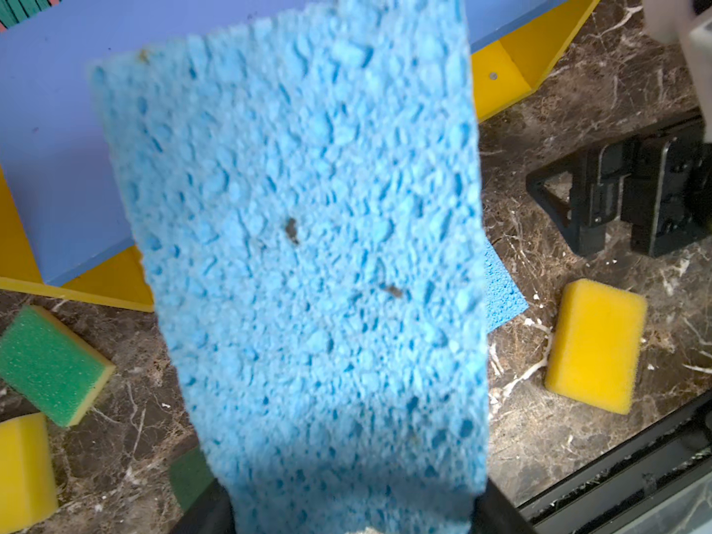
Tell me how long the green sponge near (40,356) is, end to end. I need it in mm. 119
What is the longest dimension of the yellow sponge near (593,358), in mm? 111
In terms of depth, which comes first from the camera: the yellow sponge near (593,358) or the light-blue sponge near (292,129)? light-blue sponge
